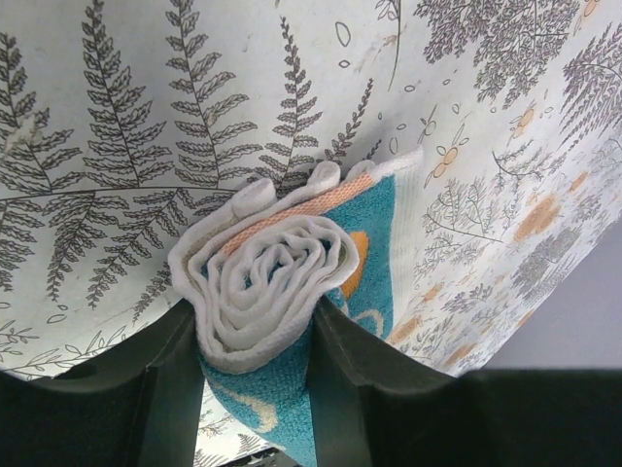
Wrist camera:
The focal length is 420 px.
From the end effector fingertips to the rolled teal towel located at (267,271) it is 1 inch.
